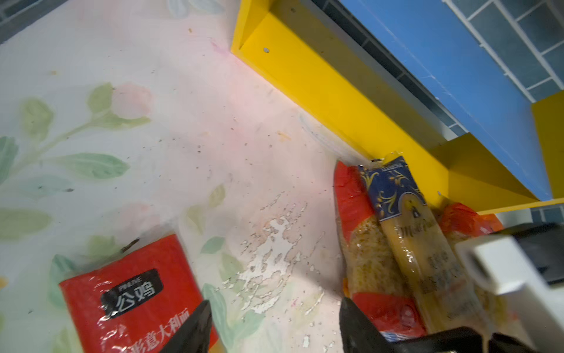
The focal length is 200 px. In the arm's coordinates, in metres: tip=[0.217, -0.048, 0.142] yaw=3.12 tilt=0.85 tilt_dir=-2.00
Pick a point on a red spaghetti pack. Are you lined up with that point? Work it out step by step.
Red spaghetti pack: pixel (132, 302)
Going straight down, the gripper lands at: (218, 280)
Error right in the image ≈ -0.073 m
Error up in the image ≈ -0.010 m
Image right, in the arm's axes = (cos(yaw), sin(yaw)) = (cos(3.12), sin(3.12)) = (-1.000, 0.022)
Image up, in the arm's axes = (-sin(yaw), cos(yaw)) = (-0.022, -1.000)
Move = error right * image right + error up * image up = -0.073 * (-1.000, 0.022) + (-0.010) * (-0.022, -1.000) = (0.073, 0.008) m
Goal = tip + move = (0.217, -0.048) + (0.073, 0.008) = (0.290, -0.040) m
Distance to move = sqrt(0.073^2 + 0.008^2) = 0.073 m
Lined up (within 0.02 m)? 0.073 >= 0.02, so no
